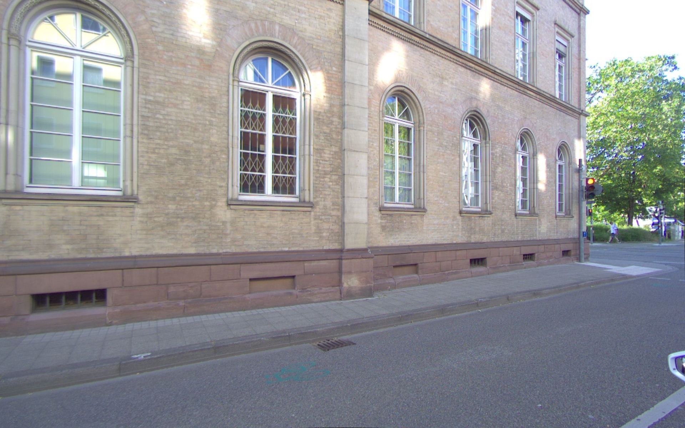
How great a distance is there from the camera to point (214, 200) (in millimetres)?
5851

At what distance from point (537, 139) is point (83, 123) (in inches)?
517

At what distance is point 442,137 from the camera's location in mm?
9305

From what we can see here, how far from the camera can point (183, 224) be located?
5.63 meters

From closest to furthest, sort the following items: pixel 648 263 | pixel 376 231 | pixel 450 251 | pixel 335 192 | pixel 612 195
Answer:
pixel 335 192
pixel 376 231
pixel 450 251
pixel 648 263
pixel 612 195

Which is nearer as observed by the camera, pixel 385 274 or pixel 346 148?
pixel 346 148

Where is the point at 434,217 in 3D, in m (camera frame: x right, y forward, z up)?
(2.29, 9.06, -0.02)

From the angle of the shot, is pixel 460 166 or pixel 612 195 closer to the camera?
pixel 460 166

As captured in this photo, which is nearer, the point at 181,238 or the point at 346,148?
the point at 181,238

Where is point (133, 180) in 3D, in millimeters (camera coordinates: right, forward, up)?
(-3186, 5291, 518)

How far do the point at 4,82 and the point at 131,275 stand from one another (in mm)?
2905

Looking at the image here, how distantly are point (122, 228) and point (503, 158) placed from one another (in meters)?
10.4

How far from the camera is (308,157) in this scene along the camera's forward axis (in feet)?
21.9

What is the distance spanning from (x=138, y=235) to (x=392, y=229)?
5062 mm

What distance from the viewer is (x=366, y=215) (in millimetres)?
7695

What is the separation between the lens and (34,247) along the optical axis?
475cm

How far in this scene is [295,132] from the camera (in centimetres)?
676

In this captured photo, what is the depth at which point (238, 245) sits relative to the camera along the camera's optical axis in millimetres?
6027

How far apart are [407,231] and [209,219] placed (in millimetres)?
4568

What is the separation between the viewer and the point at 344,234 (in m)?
6.93

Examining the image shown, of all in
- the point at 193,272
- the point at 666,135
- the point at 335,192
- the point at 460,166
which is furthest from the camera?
the point at 666,135

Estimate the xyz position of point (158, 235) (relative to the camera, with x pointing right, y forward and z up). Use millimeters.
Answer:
(-2905, 5470, -283)

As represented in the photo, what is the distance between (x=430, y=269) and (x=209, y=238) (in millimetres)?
5405
